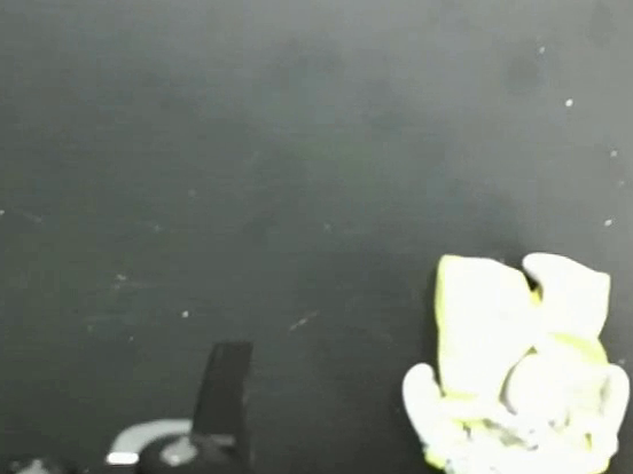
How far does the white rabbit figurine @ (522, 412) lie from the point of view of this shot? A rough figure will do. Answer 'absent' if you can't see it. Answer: 171 mm
